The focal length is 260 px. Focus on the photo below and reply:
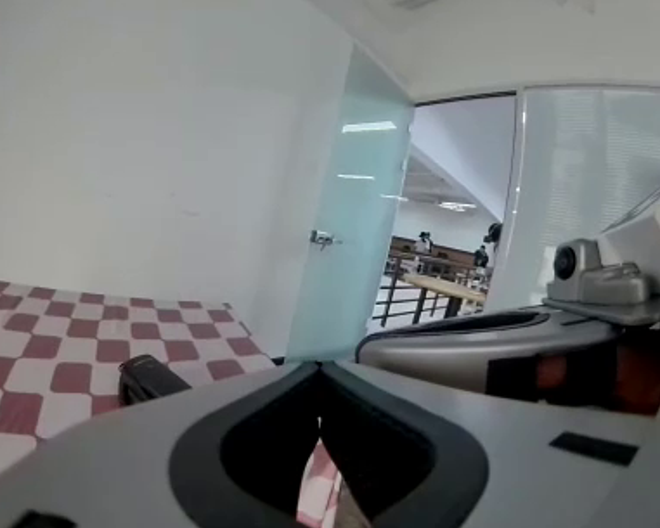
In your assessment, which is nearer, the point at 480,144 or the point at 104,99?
the point at 104,99

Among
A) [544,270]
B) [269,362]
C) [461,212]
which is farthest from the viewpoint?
[461,212]

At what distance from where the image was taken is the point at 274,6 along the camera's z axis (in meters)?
1.09

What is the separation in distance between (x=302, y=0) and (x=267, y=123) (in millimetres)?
916

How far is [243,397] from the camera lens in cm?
7.6

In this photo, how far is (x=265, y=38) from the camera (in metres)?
1.14

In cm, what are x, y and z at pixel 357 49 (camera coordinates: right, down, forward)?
(20.8, -146.6, 144.6)

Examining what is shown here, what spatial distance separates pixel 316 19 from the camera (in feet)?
4.22

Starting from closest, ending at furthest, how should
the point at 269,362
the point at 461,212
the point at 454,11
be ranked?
the point at 269,362 → the point at 454,11 → the point at 461,212

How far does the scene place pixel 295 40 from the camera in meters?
1.25

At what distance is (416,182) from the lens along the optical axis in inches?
127.67

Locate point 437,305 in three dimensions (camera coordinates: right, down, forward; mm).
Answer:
(1520, 607, 3605)

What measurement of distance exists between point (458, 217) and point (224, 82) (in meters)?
3.29

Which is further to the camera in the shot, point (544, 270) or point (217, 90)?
point (544, 270)

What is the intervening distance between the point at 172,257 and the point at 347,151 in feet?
4.08

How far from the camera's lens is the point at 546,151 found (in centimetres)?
133.7

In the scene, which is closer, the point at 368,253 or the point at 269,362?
the point at 269,362

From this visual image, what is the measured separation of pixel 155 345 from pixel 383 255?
1.88m

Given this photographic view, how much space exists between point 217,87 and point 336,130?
30.27 inches

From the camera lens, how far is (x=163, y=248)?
1.14 meters

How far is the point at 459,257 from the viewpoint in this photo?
3132mm

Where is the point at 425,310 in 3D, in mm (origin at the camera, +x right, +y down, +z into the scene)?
(1173, 590, 3157)

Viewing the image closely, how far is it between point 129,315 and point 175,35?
1286 millimetres
